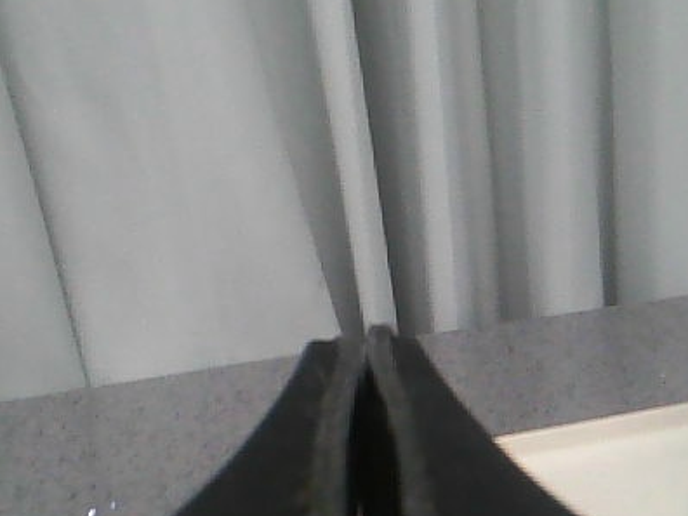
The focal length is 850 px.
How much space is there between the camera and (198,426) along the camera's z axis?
0.553 meters

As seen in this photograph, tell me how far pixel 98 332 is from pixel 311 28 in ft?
0.887

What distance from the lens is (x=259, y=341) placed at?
0.649 metres

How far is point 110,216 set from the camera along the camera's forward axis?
614 mm

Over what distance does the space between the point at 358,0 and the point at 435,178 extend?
0.146 metres

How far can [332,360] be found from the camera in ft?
0.355

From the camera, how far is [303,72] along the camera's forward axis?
0.619 meters

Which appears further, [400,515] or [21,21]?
[21,21]

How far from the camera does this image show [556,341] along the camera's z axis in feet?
2.051

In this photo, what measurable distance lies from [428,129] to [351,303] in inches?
5.84

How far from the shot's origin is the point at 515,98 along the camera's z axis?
2.172 feet

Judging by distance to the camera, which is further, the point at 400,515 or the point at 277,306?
the point at 277,306

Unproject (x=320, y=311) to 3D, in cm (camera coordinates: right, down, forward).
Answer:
(-1.8, 4.1, 65.4)

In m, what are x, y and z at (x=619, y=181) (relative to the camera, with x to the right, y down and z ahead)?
(0.232, -0.065, 0.713)

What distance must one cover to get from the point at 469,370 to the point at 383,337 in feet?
1.605

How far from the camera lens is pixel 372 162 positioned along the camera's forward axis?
638 millimetres

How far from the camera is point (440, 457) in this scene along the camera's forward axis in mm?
82

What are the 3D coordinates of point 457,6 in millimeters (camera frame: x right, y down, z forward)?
(87, -193, 639)

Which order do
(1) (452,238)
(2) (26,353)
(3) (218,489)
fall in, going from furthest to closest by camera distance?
(1) (452,238)
(2) (26,353)
(3) (218,489)

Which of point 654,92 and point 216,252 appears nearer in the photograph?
point 216,252

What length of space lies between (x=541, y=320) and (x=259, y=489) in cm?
61.2

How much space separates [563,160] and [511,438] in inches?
10.63

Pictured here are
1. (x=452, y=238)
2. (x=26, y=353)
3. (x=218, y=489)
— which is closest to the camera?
(x=218, y=489)
